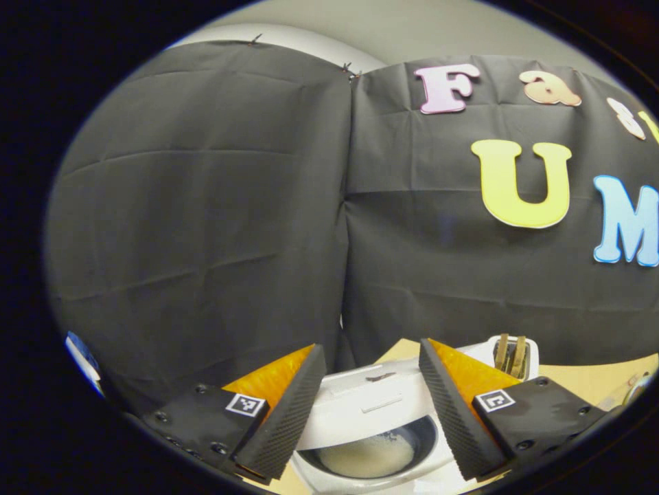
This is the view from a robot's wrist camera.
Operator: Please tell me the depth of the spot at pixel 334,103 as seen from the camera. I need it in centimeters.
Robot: Close to 83.2 cm.
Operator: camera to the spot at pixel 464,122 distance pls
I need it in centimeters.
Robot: It's roughly 54.8 cm from the lens.
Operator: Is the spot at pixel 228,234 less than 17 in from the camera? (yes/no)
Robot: no
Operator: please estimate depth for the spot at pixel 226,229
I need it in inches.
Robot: It's roughly 25.3 in from the lens.
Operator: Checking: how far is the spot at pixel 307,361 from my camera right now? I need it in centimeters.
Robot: Roughly 12.3 cm from the viewpoint.
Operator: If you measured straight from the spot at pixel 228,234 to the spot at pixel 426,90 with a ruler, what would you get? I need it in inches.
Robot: Somewhere around 38.9 in.
